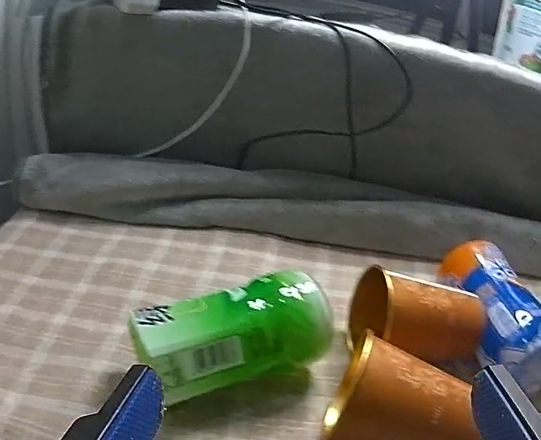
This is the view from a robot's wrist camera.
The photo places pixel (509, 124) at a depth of 39.6 centimeters.
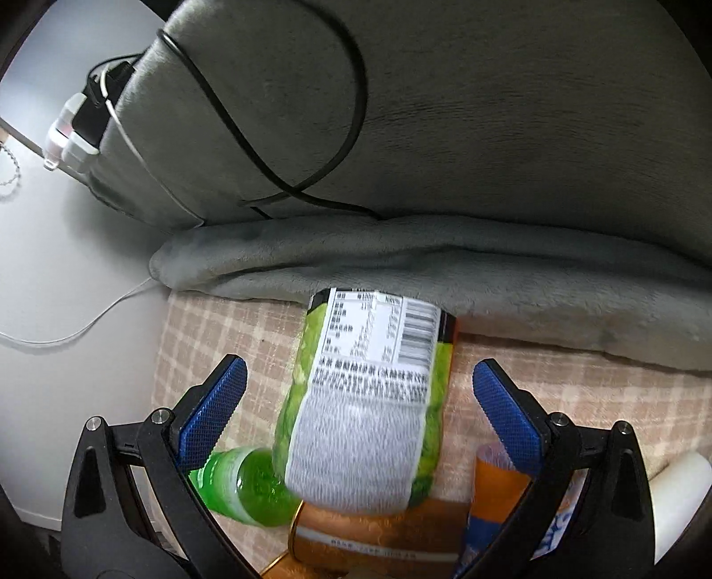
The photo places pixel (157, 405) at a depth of 27.6 centimeters.
